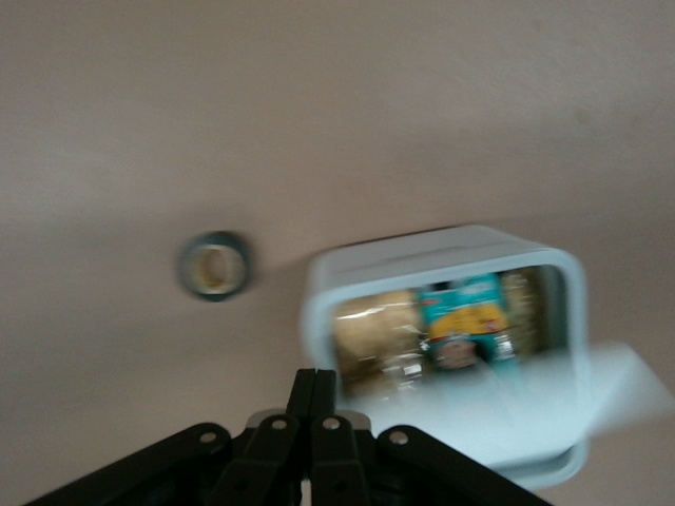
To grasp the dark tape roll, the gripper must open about 5.4 centimetres.
